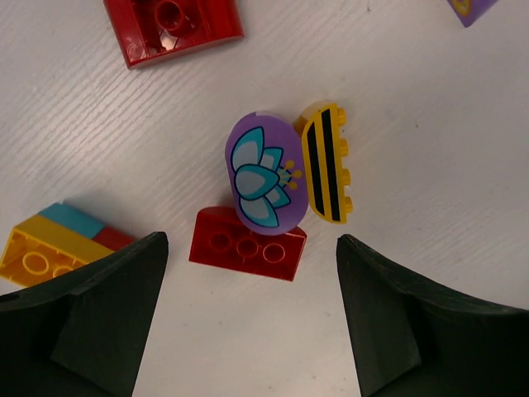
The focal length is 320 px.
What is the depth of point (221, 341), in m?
0.237
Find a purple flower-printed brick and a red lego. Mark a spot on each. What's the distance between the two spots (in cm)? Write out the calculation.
Purple flower-printed brick: pixel (263, 146), depth ≈ 15.8 cm
Red lego: pixel (225, 244), depth ≈ 18.7 cm
Difference across the image ≈ 5.6 cm
Depth difference = 18.7 − 15.8 = 2.9 cm
Total distance = √(difference across the image² + depth difference²) = √(5.6² + 2.9²) = 6.3 cm
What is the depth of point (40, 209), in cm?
19.8
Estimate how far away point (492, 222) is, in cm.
21.0
